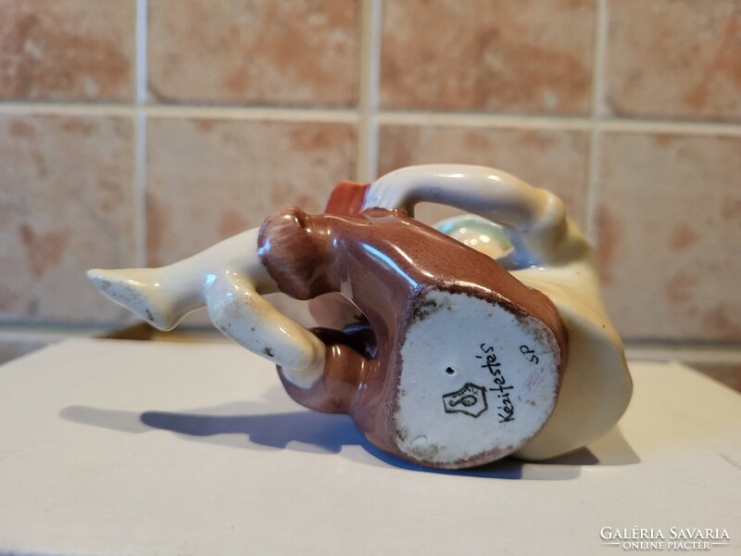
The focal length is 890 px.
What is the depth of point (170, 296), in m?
0.22
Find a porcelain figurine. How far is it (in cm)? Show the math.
Pixel: (419, 317)
Edge pixels: (89, 272), (622, 358)
Size in pixels = √((622 - 89)² + (358 - 272)²) = 540 px
Physical size ≈ 13.0 cm
Depth = focal length · physical size / size in pixels = 890 · 13.0 / 540 = 21.4 cm
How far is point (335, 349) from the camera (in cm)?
22.4
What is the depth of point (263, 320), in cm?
21.1
